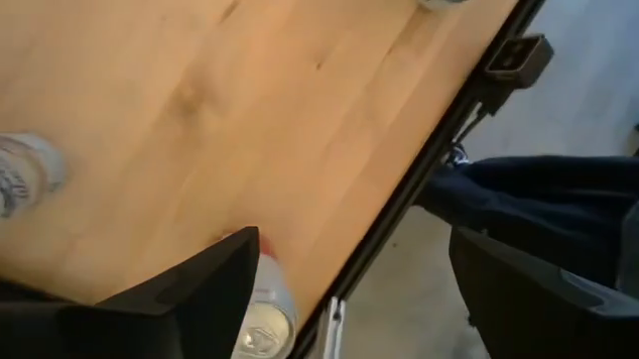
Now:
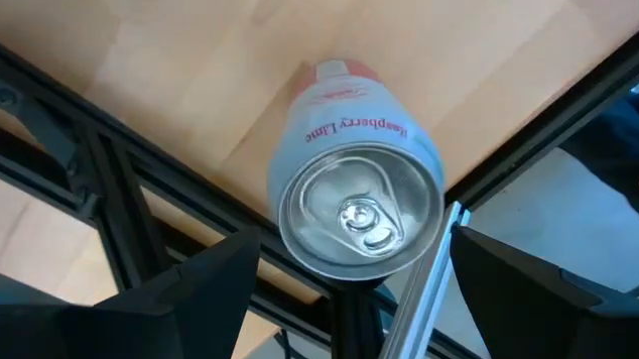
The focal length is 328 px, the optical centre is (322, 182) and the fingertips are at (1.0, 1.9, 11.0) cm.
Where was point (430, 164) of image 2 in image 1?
[291, 314]
